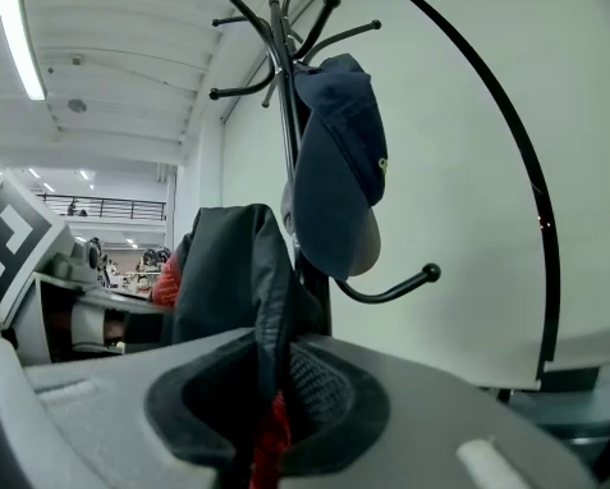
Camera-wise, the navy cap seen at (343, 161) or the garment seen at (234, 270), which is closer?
Between the garment seen at (234, 270) and the navy cap seen at (343, 161), the nearer to the camera turns out to be the garment.
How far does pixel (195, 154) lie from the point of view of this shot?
The distance between the lens and pixel (195, 154) is 1.9 metres.
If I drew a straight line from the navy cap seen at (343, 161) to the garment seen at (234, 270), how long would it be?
The Euclidean distance from the navy cap seen at (343, 161) to the garment seen at (234, 270) measures 0.1 metres.
